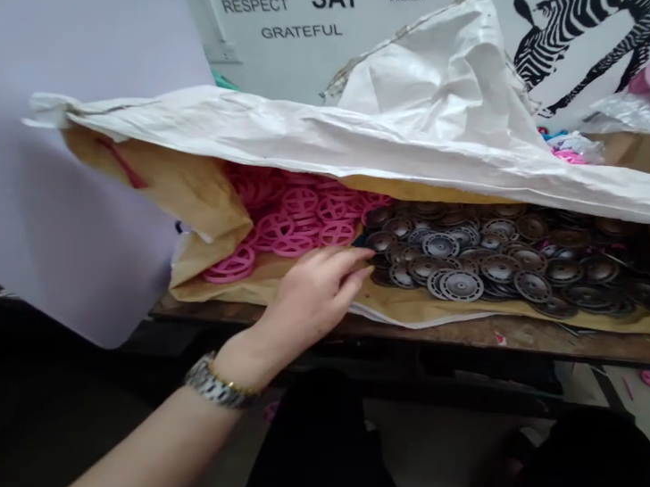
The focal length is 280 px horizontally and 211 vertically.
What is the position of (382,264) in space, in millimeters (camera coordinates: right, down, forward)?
(92, 44, 452)

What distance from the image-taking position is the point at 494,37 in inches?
17.87

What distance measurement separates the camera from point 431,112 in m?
0.551

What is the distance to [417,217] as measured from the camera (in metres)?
0.477

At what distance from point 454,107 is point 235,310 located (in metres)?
0.605

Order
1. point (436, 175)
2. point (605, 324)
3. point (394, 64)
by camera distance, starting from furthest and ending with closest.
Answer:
1. point (394, 64)
2. point (605, 324)
3. point (436, 175)

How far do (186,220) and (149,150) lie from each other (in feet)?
0.355

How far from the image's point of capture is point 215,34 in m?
1.181

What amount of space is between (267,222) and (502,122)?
594 mm

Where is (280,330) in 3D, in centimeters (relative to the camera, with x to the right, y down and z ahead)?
(-3.0, 8.9, 24.9)

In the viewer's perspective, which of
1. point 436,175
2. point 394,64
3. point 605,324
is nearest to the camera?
point 436,175

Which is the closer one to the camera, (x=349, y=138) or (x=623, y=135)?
(x=349, y=138)

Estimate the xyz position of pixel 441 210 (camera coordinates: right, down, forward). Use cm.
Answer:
(20.1, -7.4, 45.7)

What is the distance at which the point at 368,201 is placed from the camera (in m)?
0.599

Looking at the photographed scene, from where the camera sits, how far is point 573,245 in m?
0.358

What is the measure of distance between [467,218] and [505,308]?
0.641ft

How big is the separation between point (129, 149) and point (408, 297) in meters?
0.391

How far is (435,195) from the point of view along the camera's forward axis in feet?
1.219

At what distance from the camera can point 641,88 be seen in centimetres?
68.5

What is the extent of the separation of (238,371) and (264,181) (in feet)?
1.536

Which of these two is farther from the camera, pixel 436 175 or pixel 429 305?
pixel 429 305

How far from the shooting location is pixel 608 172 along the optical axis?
20.8 centimetres
